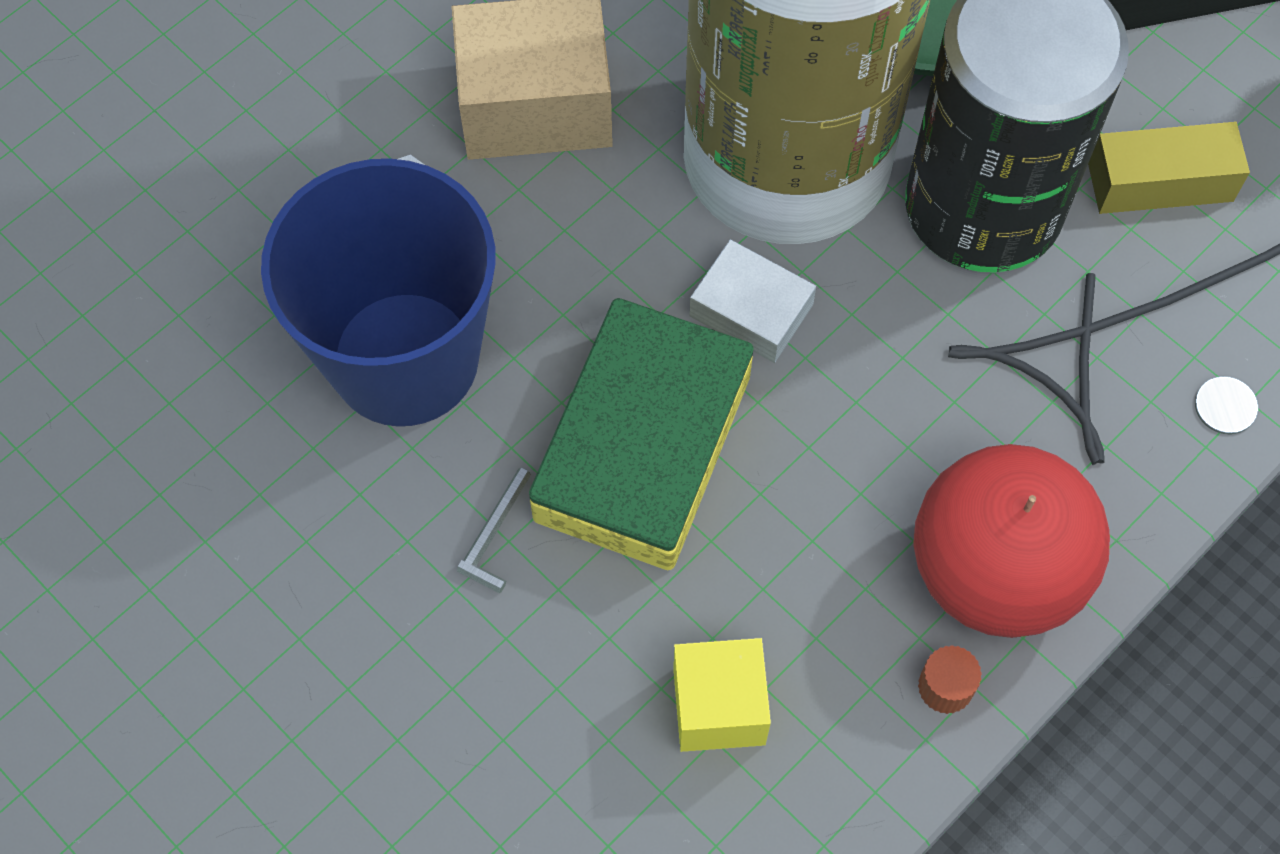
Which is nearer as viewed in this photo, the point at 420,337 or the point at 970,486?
the point at 970,486

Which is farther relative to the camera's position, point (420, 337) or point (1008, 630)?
point (420, 337)

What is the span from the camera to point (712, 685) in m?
0.686

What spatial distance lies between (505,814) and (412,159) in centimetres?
27.2

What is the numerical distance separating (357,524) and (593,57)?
21.0 centimetres

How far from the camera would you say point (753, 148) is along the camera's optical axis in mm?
732

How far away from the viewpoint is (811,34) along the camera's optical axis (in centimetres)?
65.7

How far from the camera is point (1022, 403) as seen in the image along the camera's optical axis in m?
0.764

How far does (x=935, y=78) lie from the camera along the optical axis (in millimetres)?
712

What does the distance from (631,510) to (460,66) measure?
0.199m

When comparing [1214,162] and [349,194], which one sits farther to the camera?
[1214,162]

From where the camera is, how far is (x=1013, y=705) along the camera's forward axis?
0.715 meters

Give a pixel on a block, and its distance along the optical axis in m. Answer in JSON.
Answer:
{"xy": [752, 300], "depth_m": 0.762}

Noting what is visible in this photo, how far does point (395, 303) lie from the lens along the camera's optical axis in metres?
0.778

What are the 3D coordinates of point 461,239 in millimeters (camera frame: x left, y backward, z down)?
(68, -729, -71)

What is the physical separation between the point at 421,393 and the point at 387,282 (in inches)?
2.71

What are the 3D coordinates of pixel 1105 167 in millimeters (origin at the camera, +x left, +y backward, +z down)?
(-189, -783, -105)

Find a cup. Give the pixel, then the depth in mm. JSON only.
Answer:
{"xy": [384, 285], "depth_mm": 772}

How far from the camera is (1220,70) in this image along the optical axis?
2.709 feet
